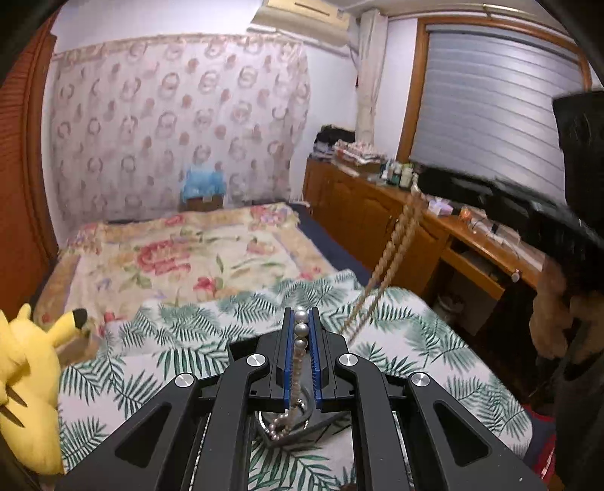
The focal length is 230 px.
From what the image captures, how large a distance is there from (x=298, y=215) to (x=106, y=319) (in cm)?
116.4

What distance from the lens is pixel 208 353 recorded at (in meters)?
0.287

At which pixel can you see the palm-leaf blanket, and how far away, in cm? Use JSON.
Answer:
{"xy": [396, 325], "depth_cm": 38.9}

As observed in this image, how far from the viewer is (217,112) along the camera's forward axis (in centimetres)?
151.8

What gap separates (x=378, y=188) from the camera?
4.877ft

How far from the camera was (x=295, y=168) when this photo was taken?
213.0 cm

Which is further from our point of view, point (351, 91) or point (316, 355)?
point (351, 91)

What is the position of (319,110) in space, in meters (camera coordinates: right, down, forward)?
(0.171, -1.391, 1.881)

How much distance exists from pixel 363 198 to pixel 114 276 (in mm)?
1585

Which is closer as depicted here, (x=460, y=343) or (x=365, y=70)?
(x=460, y=343)

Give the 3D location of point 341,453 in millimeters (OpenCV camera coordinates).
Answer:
(47, 229, 197)

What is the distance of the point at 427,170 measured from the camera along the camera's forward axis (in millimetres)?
110

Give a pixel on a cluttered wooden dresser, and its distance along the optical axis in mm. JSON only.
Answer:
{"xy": [378, 196], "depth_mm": 1493}

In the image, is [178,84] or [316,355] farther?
[178,84]

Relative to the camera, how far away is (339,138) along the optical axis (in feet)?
6.087

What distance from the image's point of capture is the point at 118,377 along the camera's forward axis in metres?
0.211

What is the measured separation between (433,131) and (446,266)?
106.5 centimetres

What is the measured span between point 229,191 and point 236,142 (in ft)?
1.438

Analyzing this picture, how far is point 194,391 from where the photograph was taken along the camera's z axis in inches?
2.39
